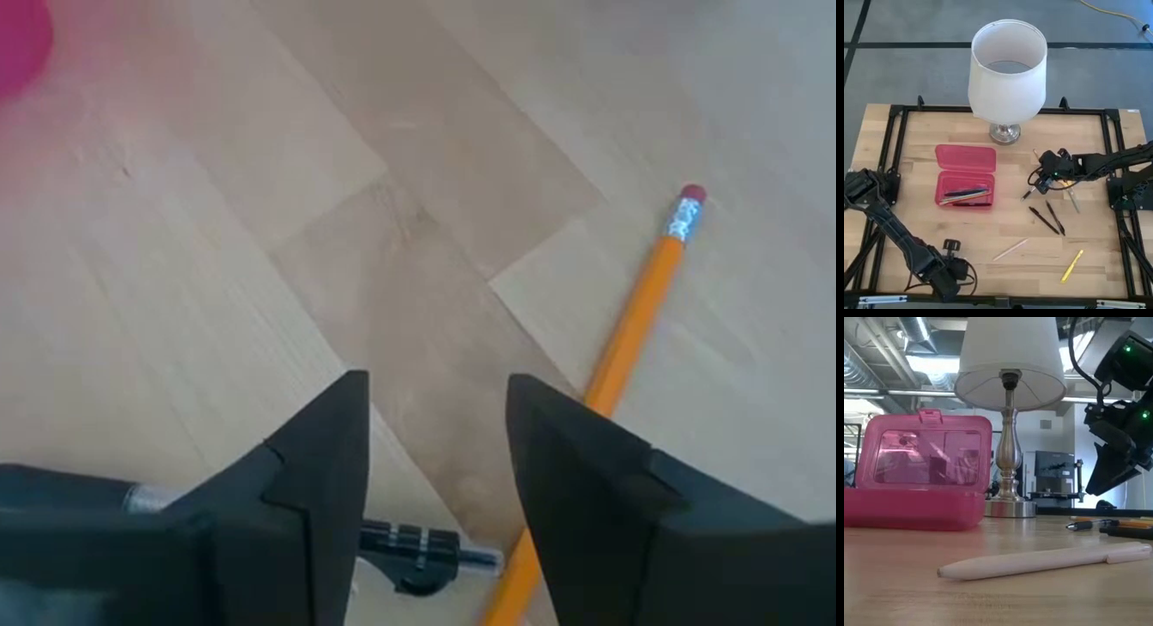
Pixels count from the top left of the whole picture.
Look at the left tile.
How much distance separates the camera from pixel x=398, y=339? about 160 mm
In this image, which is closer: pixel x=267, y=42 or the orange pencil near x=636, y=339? the orange pencil near x=636, y=339
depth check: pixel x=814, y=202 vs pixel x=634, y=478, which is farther pixel x=814, y=202
